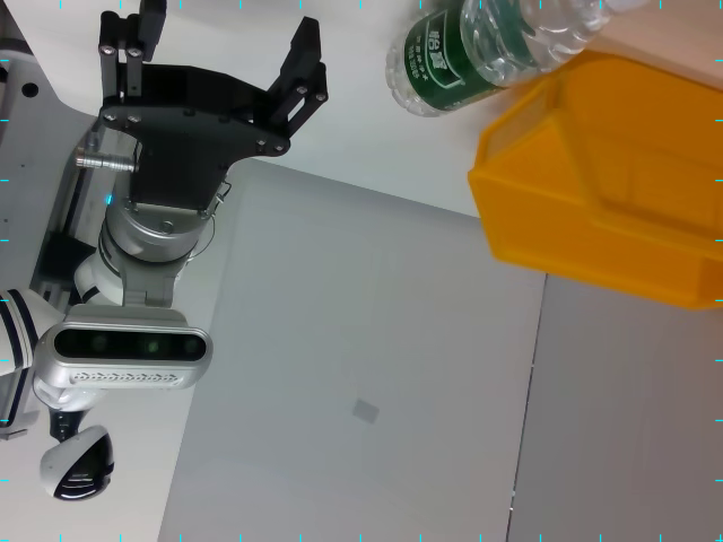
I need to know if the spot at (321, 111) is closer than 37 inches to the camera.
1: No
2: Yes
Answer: 2: Yes
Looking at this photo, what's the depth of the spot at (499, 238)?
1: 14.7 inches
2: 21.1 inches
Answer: 2: 21.1 inches
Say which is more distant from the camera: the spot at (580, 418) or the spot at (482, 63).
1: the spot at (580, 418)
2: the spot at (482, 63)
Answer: 1: the spot at (580, 418)
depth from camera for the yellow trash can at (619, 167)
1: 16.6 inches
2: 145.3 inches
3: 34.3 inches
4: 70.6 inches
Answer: 1: 16.6 inches
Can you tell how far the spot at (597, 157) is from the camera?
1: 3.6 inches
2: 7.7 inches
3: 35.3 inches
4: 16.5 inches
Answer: 4: 16.5 inches
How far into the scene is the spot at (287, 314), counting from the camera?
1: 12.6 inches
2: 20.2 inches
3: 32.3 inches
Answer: 3: 32.3 inches
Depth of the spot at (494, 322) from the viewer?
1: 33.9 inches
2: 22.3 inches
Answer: 1: 33.9 inches
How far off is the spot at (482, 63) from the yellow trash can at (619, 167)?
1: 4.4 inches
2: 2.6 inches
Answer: 1: 4.4 inches
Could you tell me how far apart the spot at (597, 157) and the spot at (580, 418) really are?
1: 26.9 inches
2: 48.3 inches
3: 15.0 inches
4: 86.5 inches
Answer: 3: 15.0 inches
